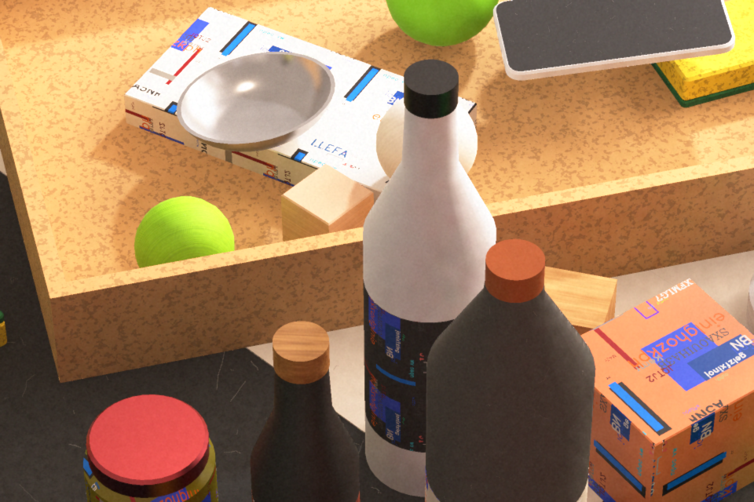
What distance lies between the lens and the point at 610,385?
167.9 cm

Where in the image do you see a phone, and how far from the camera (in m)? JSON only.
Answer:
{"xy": [606, 34], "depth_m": 1.947}

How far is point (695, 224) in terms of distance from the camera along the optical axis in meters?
1.856

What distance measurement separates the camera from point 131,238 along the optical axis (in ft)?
6.212

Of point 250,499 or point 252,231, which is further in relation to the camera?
point 252,231

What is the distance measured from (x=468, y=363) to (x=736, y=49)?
60.3cm

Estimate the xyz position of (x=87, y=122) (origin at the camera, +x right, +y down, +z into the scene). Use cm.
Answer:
(-20.0, -8.9, 197.8)

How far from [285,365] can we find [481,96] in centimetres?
53.6

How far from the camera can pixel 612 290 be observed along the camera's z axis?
179.4cm

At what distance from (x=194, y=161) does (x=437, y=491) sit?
1.608 ft

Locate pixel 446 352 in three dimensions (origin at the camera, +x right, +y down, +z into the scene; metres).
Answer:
(0.036, 0.052, 1.473)

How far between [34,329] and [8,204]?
12.2 cm

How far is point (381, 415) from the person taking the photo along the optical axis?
5.577 ft

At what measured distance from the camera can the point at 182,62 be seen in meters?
1.982

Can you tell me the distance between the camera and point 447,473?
59.18 inches

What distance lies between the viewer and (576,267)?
1854 millimetres

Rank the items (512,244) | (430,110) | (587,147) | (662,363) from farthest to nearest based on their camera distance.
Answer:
(587,147), (662,363), (430,110), (512,244)
